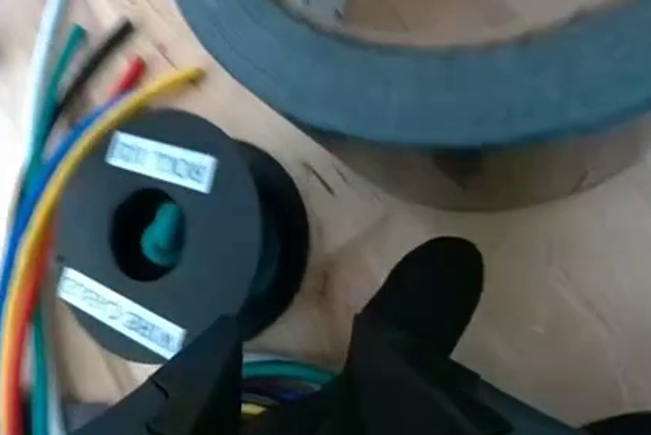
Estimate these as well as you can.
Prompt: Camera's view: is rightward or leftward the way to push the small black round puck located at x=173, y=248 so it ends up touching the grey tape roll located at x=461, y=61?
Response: Rightward

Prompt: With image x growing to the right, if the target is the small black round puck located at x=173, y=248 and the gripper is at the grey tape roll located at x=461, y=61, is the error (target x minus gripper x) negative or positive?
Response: Negative

